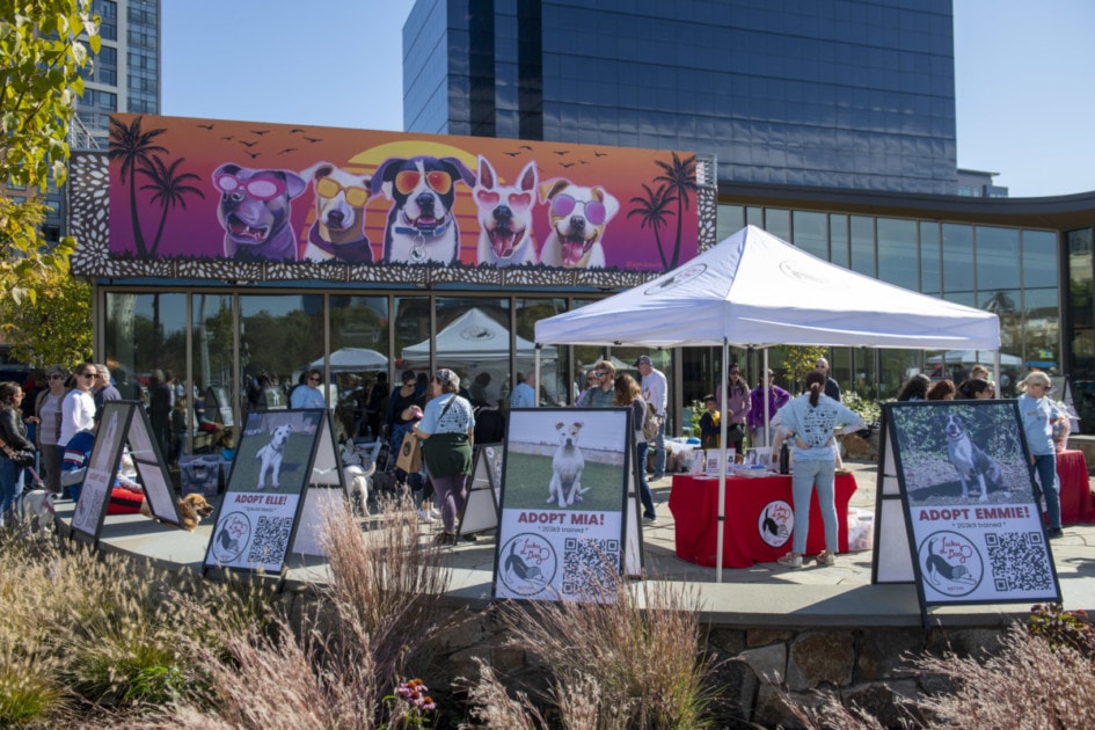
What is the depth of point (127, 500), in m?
8.84
